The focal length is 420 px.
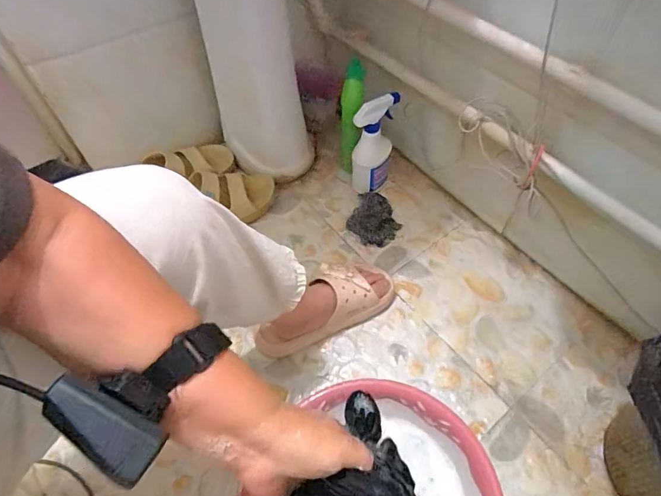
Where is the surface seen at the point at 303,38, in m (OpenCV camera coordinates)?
(-0.055, -0.446, 0.899)

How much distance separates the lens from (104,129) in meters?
0.770

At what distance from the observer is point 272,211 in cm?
87.5

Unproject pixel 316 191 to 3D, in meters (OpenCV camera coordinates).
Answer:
(-0.029, -0.124, 0.921)

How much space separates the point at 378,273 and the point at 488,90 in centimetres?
36.9

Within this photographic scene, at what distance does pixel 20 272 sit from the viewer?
0.251m

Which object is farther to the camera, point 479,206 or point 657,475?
point 479,206

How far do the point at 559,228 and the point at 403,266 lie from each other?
0.278 metres

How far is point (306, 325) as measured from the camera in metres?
0.686

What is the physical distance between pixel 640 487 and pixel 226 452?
543 millimetres

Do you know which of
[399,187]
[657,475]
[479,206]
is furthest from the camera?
[399,187]

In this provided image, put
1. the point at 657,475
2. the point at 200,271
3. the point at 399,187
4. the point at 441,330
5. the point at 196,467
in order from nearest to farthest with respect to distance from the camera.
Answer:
1. the point at 200,271
2. the point at 657,475
3. the point at 196,467
4. the point at 441,330
5. the point at 399,187

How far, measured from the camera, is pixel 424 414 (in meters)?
0.558

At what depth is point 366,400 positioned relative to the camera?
360 millimetres

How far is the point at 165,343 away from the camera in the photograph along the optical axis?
0.274m

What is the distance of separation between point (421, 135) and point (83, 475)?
0.817 meters

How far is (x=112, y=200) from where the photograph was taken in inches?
13.22

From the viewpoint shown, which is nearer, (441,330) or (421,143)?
(441,330)

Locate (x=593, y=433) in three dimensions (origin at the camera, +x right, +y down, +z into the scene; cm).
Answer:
(40.6, 28.5, 61.2)

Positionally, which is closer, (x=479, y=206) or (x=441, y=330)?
(x=441, y=330)

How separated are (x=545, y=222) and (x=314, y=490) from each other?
581 mm

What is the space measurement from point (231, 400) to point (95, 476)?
0.510 meters

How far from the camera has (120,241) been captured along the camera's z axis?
0.950ft
